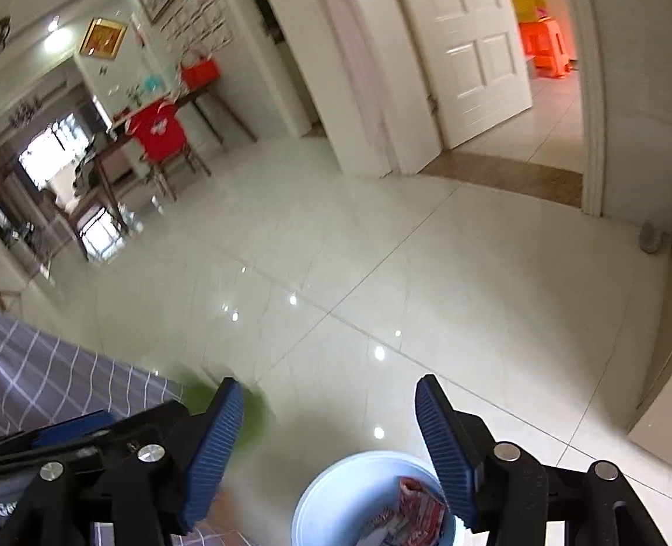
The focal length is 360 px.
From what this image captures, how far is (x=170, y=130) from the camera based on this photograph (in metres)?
2.394

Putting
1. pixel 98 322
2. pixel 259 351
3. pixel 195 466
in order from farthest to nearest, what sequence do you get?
1. pixel 98 322
2. pixel 259 351
3. pixel 195 466

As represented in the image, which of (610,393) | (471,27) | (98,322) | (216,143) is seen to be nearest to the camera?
(610,393)

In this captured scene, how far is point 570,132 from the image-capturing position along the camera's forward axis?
146.5 centimetres

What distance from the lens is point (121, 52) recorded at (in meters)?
3.160

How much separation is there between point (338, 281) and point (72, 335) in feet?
5.491

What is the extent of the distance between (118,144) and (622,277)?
3.224 metres

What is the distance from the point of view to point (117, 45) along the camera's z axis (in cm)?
309.0

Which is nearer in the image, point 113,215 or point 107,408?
point 107,408

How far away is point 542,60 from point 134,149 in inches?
163.73

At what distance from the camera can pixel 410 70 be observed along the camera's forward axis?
1363 mm

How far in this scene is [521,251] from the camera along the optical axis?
3.335 feet

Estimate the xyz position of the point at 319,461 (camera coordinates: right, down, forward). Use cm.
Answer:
(-3.7, 43.5, 75.0)

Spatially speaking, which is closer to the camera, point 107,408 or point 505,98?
point 107,408

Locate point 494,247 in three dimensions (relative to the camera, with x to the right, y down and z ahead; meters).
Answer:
(0.508, -0.087, 1.073)

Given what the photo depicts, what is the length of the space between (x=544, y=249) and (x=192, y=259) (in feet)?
5.109

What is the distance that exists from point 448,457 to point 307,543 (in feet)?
1.616

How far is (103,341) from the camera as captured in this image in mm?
1487

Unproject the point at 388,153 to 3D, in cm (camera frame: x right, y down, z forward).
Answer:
(24.4, -55.3, 159.3)

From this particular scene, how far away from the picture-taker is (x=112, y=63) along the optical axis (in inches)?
124.70

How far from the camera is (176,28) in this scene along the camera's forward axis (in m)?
2.564

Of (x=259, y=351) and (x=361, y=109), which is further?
(x=361, y=109)

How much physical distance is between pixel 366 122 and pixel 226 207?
1037 mm
